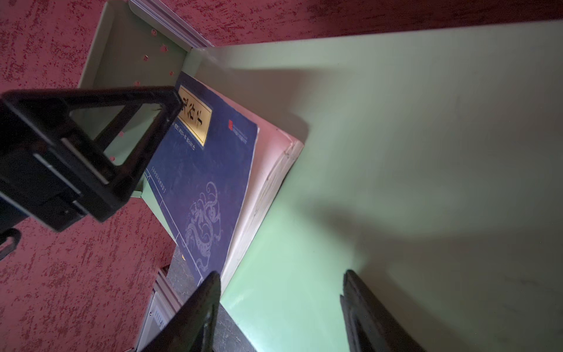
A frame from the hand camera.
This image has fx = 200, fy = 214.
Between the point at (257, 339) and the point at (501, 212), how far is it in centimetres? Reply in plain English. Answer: Straight line: 14.3 centimeters.
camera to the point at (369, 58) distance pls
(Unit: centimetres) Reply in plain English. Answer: Its depth is about 11.7 centimeters.
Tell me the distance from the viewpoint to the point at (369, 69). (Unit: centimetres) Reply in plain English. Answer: Approximately 11.6 centimeters.
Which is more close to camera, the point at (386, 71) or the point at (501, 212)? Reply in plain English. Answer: The point at (501, 212) is nearer the lens.
